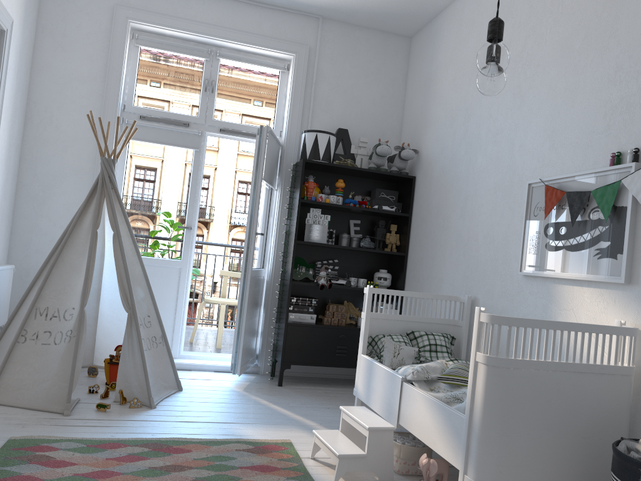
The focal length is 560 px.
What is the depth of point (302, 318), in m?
4.246
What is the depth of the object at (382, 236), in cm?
446.9
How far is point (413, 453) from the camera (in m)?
2.593
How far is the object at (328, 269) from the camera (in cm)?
441.5
